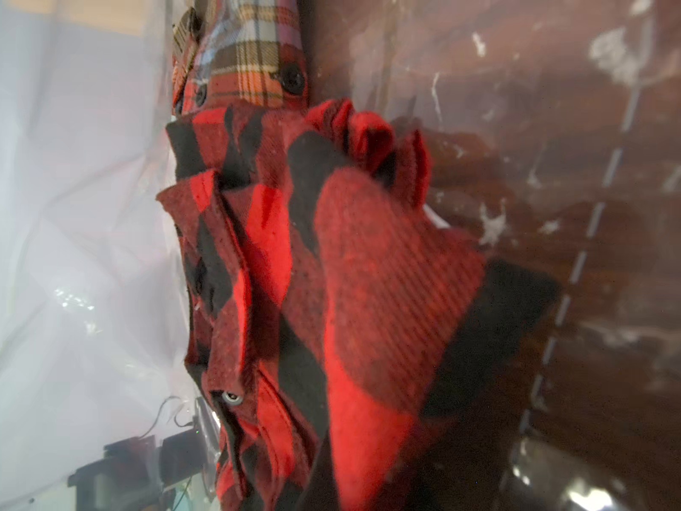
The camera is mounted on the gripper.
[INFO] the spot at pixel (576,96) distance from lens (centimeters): 6.4
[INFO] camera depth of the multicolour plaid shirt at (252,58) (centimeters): 14.0
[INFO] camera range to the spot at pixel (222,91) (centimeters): 15.0
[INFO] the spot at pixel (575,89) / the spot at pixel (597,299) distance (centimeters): 4.4
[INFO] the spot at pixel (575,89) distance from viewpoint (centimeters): 6.4
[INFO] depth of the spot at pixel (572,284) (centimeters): 6.6
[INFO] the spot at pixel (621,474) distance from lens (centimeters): 6.1
